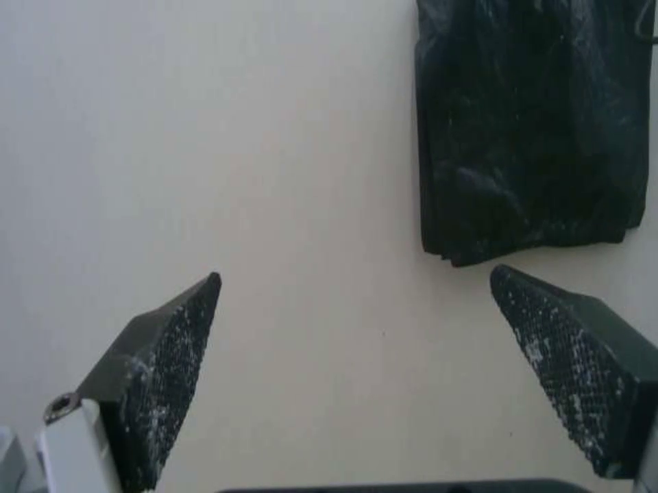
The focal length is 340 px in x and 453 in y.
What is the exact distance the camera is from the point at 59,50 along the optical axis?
458 millimetres

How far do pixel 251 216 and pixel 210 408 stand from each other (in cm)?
24.0

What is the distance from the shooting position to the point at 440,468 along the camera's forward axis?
53.6cm

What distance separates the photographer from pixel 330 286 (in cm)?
48.4

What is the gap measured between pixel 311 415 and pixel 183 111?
1.260 ft

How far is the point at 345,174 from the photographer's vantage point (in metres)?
0.46

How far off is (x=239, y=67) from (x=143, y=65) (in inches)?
5.29

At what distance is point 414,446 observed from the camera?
0.53 metres

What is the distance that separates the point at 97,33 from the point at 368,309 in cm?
47.3

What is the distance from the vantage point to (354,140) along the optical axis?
45.8 centimetres

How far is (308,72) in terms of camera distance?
1.470 ft

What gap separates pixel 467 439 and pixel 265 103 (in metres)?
0.49

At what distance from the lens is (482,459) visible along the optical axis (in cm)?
53.3

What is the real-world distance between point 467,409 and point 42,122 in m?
0.70

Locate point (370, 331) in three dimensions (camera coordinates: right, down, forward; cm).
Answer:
(6.2, 8.9, 49.2)

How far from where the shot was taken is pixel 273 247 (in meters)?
0.48

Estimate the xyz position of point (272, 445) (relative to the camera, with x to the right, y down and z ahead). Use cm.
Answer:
(-8.9, 23.2, 52.9)

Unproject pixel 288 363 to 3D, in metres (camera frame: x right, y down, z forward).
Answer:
(-0.059, 0.127, 0.503)
